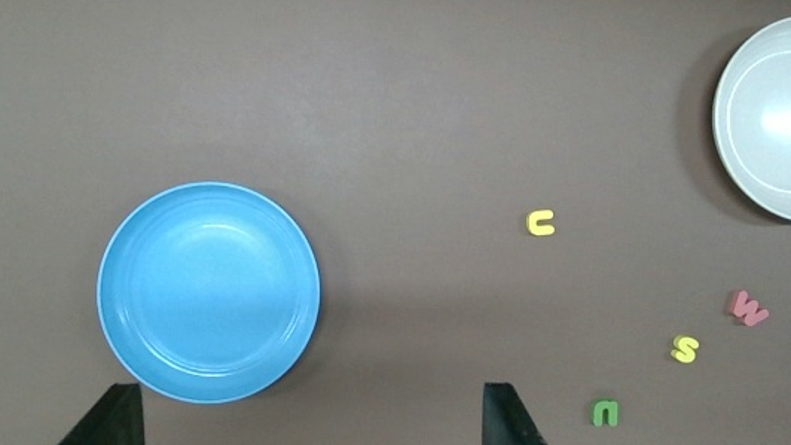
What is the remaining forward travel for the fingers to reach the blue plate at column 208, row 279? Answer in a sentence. Projected onto the approach axis, the distance from the fingertips to the blue plate at column 208, row 279 comes to 36.4 centimeters.
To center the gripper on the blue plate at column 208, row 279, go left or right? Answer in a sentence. Aligning the TCP with the blue plate at column 208, row 279 requires a shift to the left.
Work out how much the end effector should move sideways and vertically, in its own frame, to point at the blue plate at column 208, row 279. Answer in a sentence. To center the blue plate at column 208, row 279 on the tool axis, the gripper moves 12.2 centimeters left and 6.4 centimeters down.
